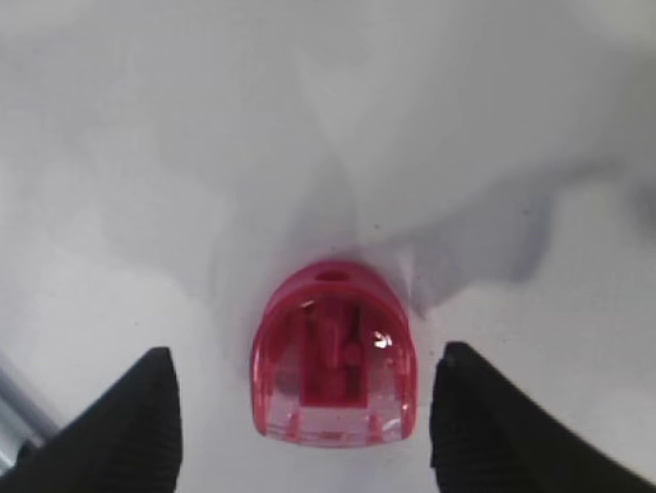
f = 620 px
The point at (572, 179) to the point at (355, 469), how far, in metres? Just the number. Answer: 0.087
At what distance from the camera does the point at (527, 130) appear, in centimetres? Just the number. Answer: 13.7
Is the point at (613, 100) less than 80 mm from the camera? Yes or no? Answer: No
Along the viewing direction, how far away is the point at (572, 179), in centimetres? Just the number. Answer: 13.9
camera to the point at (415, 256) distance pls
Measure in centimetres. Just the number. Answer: 14.5
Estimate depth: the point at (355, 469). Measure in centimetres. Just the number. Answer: 16.1
